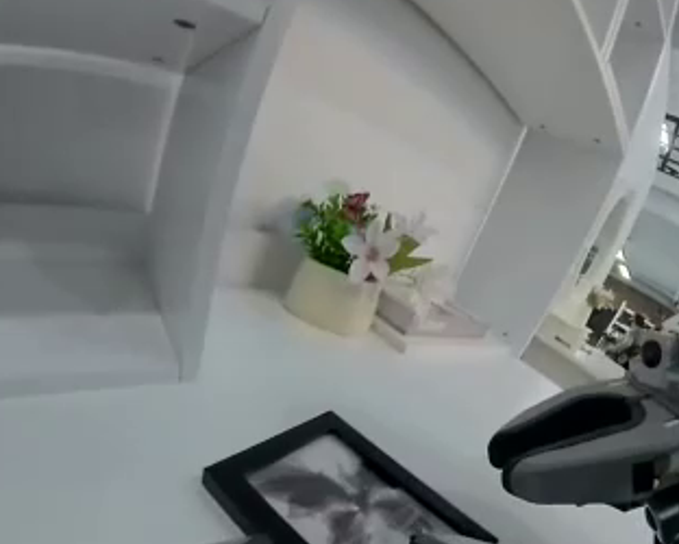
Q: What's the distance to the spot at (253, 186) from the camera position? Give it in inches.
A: 18.7
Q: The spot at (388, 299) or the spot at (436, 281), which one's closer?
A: spot at (436, 281)
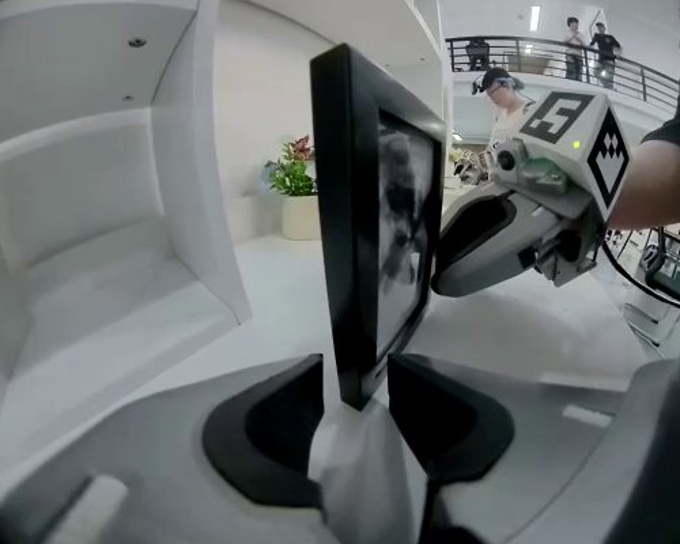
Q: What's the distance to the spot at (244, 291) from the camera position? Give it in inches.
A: 6.8
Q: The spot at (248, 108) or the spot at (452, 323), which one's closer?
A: spot at (452, 323)
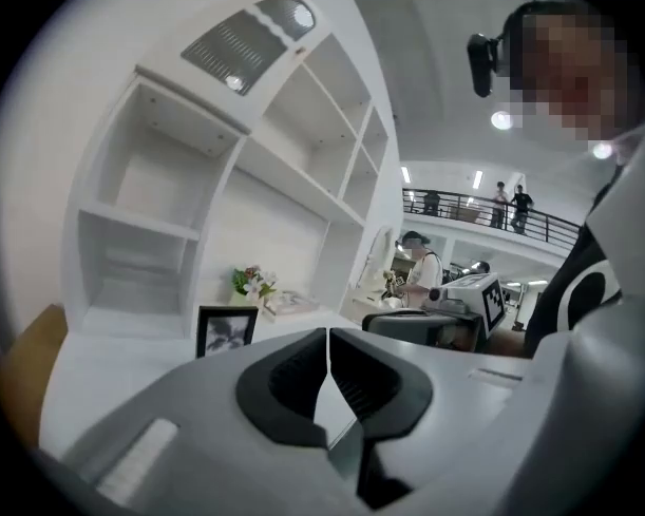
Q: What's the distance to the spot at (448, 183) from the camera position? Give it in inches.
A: 149.7
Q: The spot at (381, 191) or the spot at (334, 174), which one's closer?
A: spot at (334, 174)
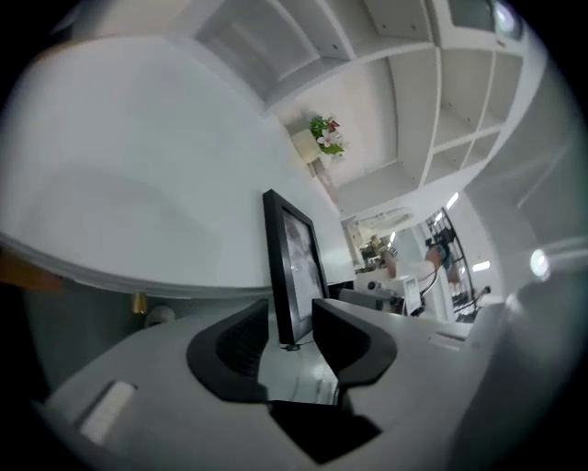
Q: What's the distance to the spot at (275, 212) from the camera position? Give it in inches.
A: 5.9
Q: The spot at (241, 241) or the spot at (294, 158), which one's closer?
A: spot at (241, 241)
